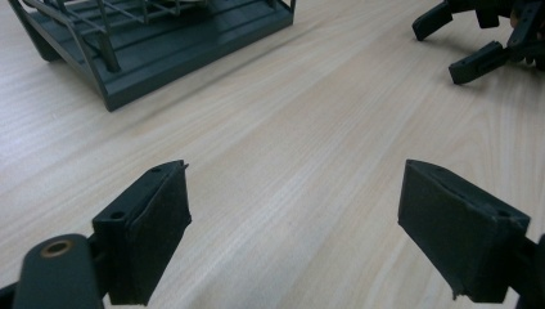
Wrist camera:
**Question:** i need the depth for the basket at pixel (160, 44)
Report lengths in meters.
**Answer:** 0.224

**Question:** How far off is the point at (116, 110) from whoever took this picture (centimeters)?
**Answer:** 19.5

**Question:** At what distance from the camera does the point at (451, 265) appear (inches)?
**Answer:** 2.9

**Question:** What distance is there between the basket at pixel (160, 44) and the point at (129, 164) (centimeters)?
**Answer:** 11.2

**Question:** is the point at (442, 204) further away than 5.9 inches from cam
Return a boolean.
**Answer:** false

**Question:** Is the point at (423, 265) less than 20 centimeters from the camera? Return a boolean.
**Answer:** true

